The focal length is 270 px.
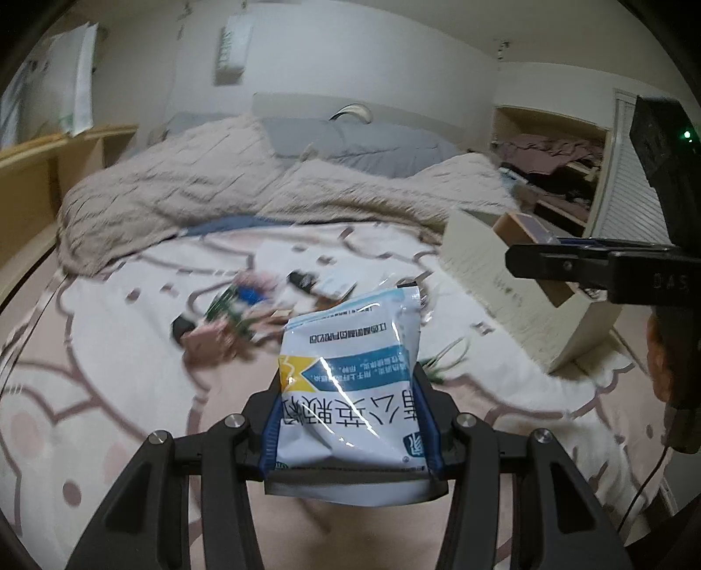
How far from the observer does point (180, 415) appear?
0.187 meters

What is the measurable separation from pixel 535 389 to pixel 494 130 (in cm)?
172.4

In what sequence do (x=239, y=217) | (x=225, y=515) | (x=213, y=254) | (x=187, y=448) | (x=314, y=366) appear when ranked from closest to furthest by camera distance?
(x=225, y=515)
(x=187, y=448)
(x=314, y=366)
(x=213, y=254)
(x=239, y=217)

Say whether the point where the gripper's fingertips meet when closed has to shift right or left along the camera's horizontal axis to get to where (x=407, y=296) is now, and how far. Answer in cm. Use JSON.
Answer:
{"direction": "right", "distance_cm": 2.7}

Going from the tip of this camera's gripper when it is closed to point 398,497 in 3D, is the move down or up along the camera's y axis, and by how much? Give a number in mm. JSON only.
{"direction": "down", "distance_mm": 30}

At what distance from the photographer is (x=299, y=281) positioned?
1.224 feet

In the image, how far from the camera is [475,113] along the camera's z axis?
3.965 ft

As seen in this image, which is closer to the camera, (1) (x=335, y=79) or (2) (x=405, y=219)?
(2) (x=405, y=219)

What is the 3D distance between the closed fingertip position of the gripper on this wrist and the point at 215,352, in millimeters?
179

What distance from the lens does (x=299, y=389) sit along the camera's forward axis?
97 millimetres

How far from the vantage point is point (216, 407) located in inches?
8.06

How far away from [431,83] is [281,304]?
148.2 cm

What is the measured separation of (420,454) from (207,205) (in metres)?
0.636

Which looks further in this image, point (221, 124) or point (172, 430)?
point (221, 124)

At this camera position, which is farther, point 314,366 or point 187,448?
point 314,366

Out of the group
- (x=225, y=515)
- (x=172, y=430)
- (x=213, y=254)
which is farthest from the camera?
(x=213, y=254)

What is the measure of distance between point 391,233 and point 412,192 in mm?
178

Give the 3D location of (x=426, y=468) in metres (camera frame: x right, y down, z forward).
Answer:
(0.026, 0.055, 0.073)

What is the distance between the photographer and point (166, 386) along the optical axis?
0.678 feet

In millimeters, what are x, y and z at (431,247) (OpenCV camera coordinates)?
(175, -112, 540)

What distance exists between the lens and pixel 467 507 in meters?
0.044

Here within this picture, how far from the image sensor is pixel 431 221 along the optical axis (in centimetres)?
54.9

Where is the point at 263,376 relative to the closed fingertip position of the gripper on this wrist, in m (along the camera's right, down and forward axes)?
(-0.081, 0.038, 0.113)

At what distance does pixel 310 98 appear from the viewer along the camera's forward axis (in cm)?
96.4

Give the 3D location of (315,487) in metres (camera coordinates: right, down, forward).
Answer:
(-0.011, 0.064, 0.077)

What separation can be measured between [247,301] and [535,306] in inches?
14.82

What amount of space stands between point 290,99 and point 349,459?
131.4cm
